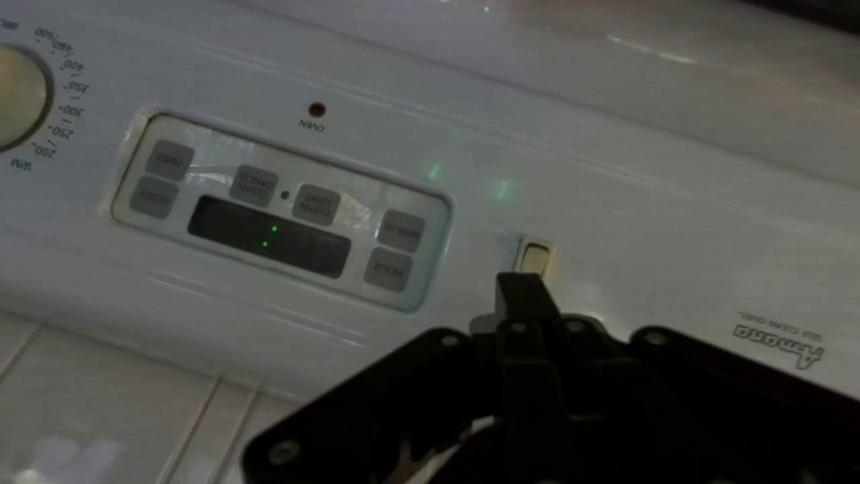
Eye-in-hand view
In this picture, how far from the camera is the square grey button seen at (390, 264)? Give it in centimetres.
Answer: Approximately 21.6 centimetres.
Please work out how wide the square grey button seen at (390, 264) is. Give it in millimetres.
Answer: Approximately 19 millimetres.
